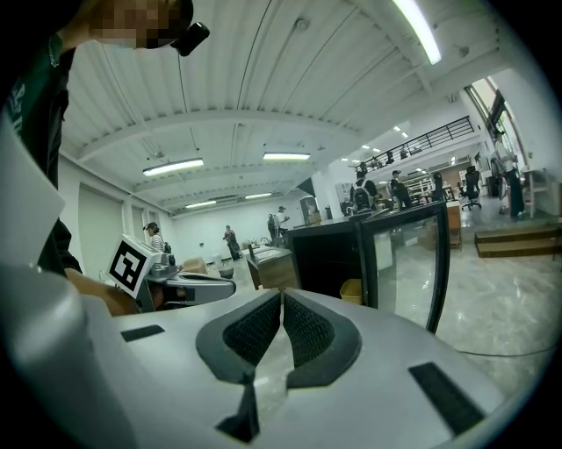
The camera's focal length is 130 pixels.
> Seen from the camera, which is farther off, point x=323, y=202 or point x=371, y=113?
point x=323, y=202
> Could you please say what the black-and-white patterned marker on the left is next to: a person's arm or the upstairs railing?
The patterned marker is next to a person's arm.
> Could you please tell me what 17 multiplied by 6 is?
17 multiplied by 6 is 102.
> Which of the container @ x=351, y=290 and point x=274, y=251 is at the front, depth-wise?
the container @ x=351, y=290
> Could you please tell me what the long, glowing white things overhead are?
Ceiling lights
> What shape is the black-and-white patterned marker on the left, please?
The marker is square.
